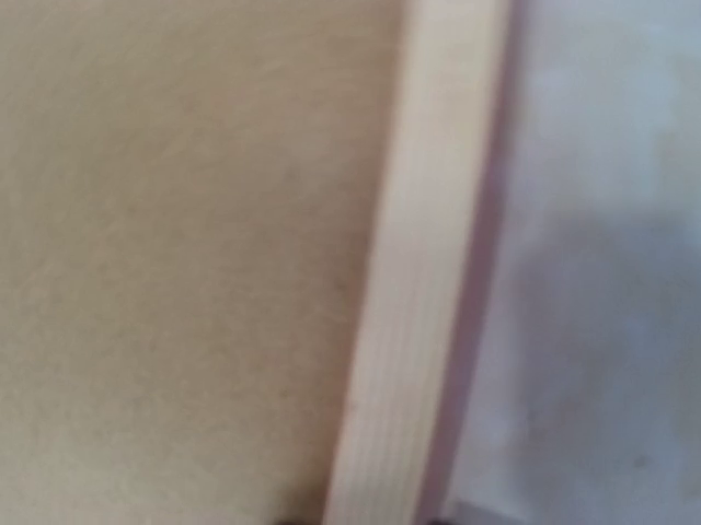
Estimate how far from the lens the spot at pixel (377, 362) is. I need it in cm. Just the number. 9.6
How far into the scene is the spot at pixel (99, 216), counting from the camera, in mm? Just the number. 107
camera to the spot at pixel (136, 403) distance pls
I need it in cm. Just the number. 10.6
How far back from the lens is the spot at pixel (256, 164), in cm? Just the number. 10.3
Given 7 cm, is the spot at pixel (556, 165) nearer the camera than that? No.
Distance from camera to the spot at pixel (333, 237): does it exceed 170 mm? No.
